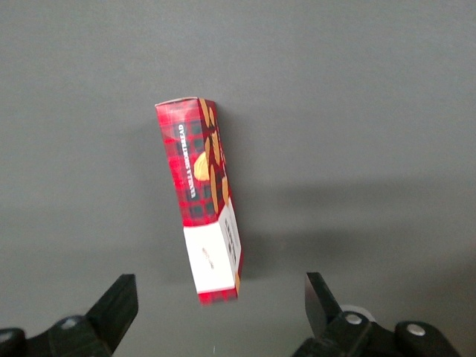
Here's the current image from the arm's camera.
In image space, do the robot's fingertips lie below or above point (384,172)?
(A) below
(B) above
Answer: A
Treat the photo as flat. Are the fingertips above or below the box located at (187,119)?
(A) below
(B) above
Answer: A
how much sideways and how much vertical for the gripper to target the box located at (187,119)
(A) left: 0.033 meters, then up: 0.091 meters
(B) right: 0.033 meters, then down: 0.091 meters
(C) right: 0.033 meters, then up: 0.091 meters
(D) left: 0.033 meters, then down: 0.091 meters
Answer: A
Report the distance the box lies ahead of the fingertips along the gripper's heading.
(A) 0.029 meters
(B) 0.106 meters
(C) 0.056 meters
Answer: B
